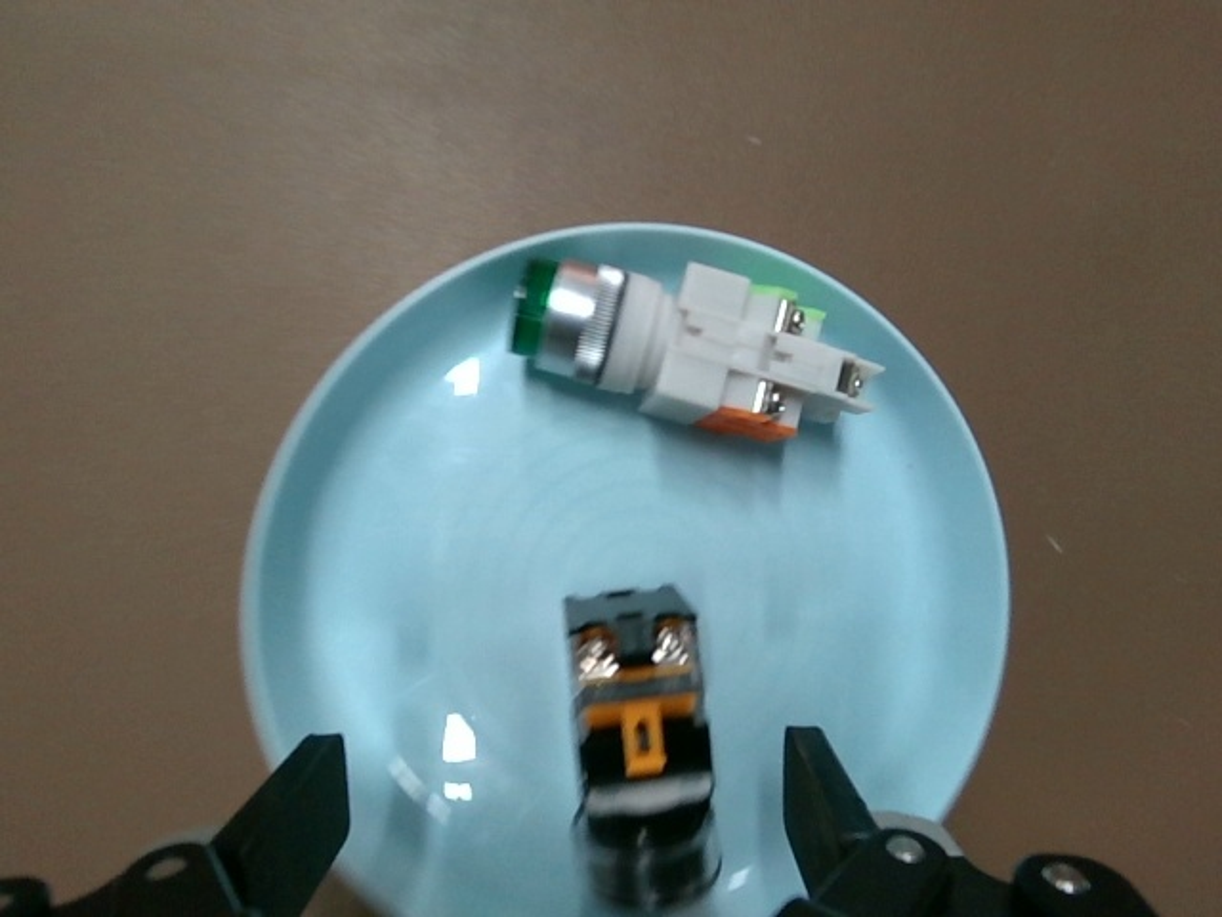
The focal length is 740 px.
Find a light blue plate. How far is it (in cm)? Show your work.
Position in the image: (451, 488)
Edges: (245, 571), (1007, 571)
Apparent size = 1007 − 245 = 762 px
Physical size ≈ 18.6 cm
Distance from the camera = focal length × physical size ÷ apparent size = 740 × 18.6 ÷ 762 = 18.1 cm
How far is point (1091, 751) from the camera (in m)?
0.21
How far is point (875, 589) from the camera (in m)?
0.20
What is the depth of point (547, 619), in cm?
19.0
